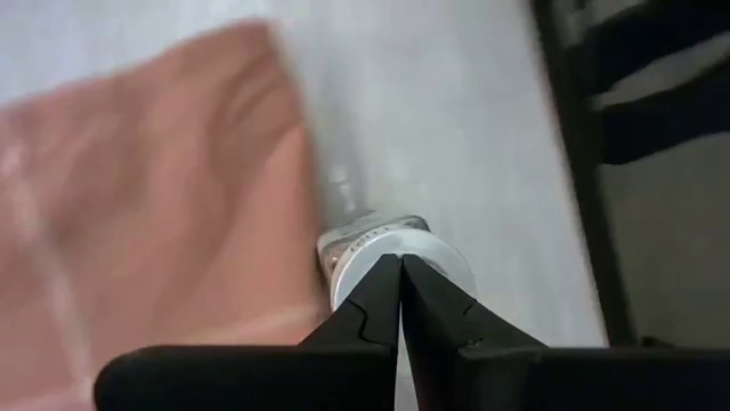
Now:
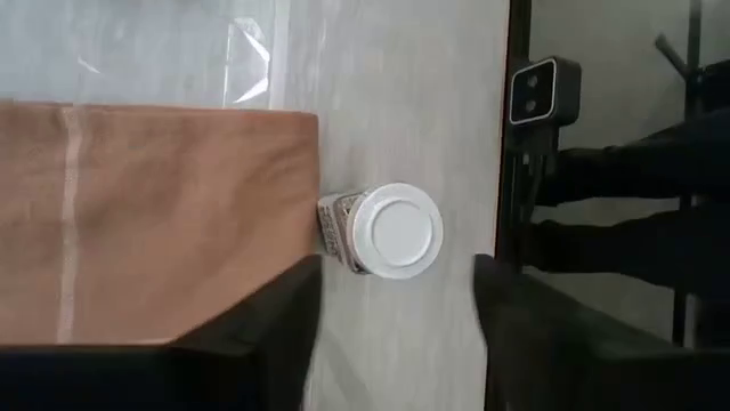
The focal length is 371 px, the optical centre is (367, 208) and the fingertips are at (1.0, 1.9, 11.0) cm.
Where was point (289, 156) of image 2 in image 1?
[249, 82]
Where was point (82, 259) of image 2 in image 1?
[73, 283]
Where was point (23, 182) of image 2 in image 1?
out of view
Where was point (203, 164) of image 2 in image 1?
[157, 130]
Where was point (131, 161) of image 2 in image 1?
[75, 154]
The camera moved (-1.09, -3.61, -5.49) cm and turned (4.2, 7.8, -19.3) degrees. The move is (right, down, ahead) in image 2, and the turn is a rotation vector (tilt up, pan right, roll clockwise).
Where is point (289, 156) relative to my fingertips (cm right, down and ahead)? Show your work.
Match in image 1: (249, 82)
Lens distortion: small
Without the rotation = (249, 82) rotated by (-4.2, -7.8, 19.3) degrees = (241, 66)
Parallax in y = 66 − 156 = -90 px
Pixels from centre = 66 − 208 = -142 px
Depth = (focal length × move down − pixels from centre × move ahead) / parallax = (371 × (-3.61) − (-142) × (-5.49)) / (-90) = (-1339.31 − 779.58) / (-90) = -2118.89 / (-90) = 23.5 cm
Right of the camera = (x − centre x) × depth / focal length = (289 − 367) × 23.5 / 371 = -4.9 cm
Down from the camera = (y − centre y) × depth / focal length = (156 − 208) × 23.5 / 371 = -3.3 cm
From the fingertips = (right, down, depth) − fingertips = (-4.9, -3.3, 23.5) − (1.0, 1.9, 11.0) = (-5.9, -5.2, 12.5) cm
Would the fingertips close on that exact spot? no
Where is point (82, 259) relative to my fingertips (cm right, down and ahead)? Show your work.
Match in image 1: (73, 283)
Lens distortion: small
Without the rotation = (73, 283) rotated by (-4.2, -7.8, 19.3) degrees = (-37, 197)
Parallax in x = -37 − 82 = -119 px
Pixels from centre = -37 − 367 = -404 px
Depth = (focal length × move right − pixels from centre × move ahead) / parallax = (371 × (-1.09) − (-404) × (-5.49)) / (-119) = (-404.39 − 2217.96) / (-119) = -2622.35 / (-119) = 22.0 cm
Right of the camera ≈ -17.1 cm
Down from the camera ≈ 3.1 cm
From the fingertips = (right, down, depth) − fingertips = (-17.1, 3.1, 22.0) − (1.0, 1.9, 11.0) = (-18.1, 1.2, 11.0) cm
Would the fingertips close on that exact spot? no
